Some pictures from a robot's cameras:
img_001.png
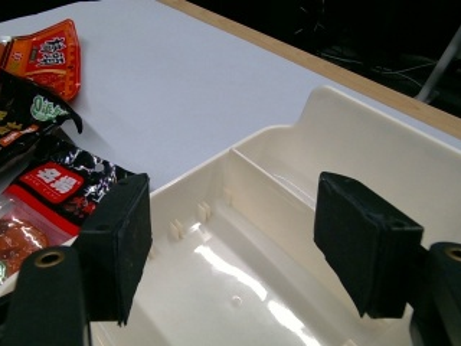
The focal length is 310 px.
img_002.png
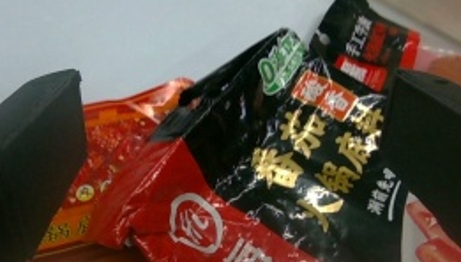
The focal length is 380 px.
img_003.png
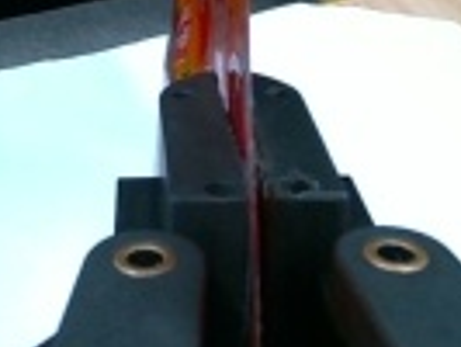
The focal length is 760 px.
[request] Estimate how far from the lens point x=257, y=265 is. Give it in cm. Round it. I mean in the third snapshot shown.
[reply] 8
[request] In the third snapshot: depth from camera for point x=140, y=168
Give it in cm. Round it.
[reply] 48
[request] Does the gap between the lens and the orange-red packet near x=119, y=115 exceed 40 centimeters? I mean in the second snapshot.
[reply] no
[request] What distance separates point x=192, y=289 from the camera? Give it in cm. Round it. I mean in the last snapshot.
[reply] 7
